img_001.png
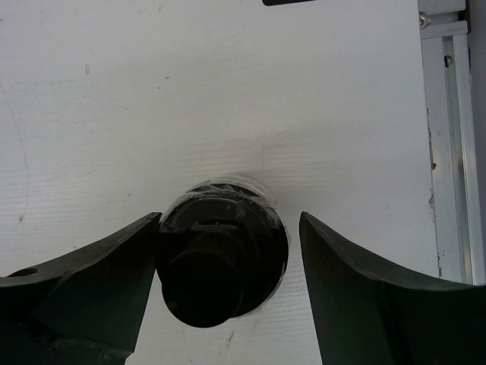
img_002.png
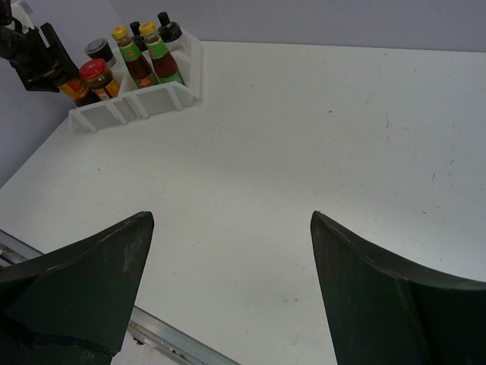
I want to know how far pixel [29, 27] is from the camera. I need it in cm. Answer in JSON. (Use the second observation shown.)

{"estimate_cm": 55.5}

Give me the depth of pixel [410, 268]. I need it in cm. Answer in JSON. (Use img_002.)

{"estimate_cm": 8.2}

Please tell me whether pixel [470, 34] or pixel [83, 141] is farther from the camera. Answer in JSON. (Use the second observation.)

{"estimate": "pixel [83, 141]"}

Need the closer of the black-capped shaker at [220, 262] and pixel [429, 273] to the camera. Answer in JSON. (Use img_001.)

{"estimate": "black-capped shaker at [220, 262]"}

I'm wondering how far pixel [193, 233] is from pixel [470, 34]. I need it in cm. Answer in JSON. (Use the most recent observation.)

{"estimate_cm": 66.2}

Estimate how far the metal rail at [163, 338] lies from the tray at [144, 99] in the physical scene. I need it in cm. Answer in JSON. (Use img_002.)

{"estimate_cm": 51.1}

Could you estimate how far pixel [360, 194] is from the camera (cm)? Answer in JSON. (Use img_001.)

{"estimate_cm": 22.9}

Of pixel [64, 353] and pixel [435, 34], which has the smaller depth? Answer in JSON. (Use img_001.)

{"estimate": "pixel [64, 353]"}

